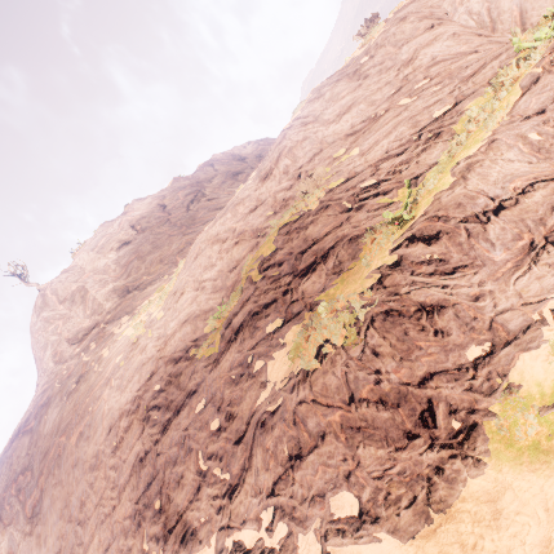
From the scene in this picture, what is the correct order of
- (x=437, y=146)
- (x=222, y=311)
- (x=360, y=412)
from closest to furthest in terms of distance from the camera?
(x=360, y=412)
(x=437, y=146)
(x=222, y=311)

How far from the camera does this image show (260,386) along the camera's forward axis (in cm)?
846

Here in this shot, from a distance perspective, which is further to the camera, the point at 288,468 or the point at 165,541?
the point at 165,541

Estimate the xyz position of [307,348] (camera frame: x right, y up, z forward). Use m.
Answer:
(0.54, -1.20, 6.99)

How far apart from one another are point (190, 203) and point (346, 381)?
111 ft

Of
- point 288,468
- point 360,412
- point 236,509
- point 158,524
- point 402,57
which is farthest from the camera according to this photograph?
point 402,57

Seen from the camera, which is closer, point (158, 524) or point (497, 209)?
point (497, 209)

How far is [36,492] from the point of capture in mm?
20503

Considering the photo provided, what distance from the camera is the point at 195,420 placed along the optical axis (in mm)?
10348

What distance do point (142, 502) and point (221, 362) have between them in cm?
456

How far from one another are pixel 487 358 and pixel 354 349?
6.16ft

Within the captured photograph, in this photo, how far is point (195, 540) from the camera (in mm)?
8066

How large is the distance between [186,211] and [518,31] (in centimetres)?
2977

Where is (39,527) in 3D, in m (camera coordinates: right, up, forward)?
(-10.55, -11.19, 19.17)

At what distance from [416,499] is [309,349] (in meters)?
2.74

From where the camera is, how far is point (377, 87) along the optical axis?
545 inches

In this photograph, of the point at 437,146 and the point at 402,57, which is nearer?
the point at 437,146

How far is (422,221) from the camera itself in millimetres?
6686

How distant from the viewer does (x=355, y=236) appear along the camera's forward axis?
9.07m

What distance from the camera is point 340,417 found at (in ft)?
19.3

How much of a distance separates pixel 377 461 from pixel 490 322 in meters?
2.36

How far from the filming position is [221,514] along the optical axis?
7.65 meters

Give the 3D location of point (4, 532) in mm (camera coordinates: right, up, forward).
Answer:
(-13708, -12942, 21835)
